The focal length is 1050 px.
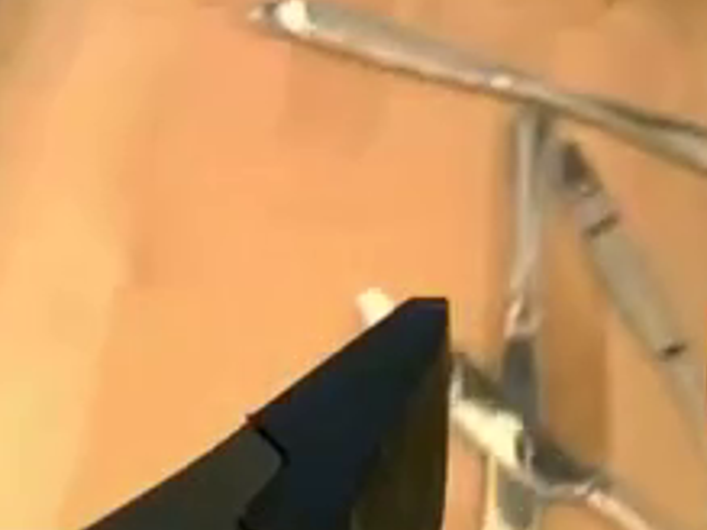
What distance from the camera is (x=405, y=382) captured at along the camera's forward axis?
8.7 centimetres

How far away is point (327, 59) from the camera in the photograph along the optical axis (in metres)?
0.479

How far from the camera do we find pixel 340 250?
0.426m

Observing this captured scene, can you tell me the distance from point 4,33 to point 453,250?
0.232 m

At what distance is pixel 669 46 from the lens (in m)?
0.480

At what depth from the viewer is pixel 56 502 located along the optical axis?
37.6 centimetres

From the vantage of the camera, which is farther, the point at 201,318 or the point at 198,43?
the point at 198,43

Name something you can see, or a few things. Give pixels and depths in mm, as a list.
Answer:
- wooden table (156,192): 442 mm

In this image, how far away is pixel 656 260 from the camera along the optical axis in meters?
0.420

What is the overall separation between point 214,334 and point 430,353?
1.048ft

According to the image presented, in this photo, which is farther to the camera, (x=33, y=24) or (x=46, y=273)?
(x=33, y=24)

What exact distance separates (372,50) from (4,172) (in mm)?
167

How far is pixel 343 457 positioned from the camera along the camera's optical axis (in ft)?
0.241

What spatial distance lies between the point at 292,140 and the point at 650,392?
7.20 inches

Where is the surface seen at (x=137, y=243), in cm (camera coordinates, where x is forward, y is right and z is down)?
(42.9, -8.5, -0.9)

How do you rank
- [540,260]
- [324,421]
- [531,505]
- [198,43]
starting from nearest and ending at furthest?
[324,421] → [531,505] → [540,260] → [198,43]

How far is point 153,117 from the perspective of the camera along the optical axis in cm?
46.1

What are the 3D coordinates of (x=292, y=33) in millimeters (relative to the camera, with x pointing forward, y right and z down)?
(486, -28, -108)
